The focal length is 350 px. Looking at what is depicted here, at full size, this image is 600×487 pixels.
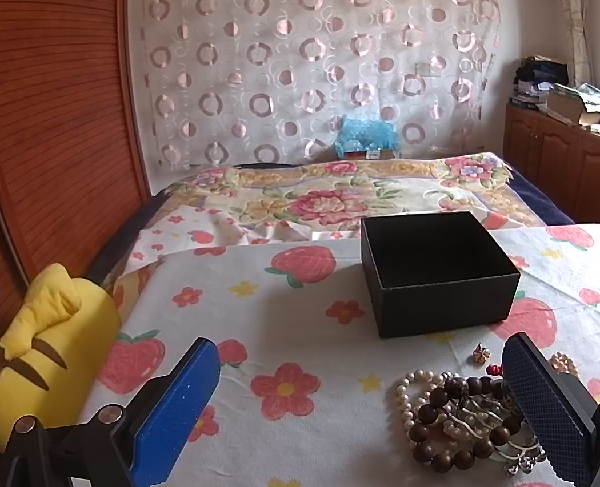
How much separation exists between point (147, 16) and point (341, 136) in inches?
59.68

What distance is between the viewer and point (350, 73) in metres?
1.94

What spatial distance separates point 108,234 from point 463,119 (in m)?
2.02

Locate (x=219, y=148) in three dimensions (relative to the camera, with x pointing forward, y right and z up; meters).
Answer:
(2.164, -0.528, 0.602)

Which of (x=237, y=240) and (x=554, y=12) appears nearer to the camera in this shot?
(x=237, y=240)

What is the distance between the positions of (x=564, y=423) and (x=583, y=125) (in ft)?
6.27

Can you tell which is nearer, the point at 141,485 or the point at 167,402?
the point at 141,485

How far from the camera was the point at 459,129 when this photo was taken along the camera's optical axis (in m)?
1.97

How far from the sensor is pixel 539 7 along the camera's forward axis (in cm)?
154.3

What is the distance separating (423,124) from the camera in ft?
6.69

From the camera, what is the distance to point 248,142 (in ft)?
7.04

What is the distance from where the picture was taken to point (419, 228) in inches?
14.65

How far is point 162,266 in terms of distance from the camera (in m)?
0.44

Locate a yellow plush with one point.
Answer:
(46,346)

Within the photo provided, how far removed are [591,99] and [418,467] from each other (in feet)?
6.20

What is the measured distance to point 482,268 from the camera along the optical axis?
1.081 feet

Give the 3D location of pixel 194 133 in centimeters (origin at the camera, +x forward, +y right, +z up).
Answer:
(211.2, -69.4, 69.2)

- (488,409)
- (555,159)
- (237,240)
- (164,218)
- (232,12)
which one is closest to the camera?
(488,409)
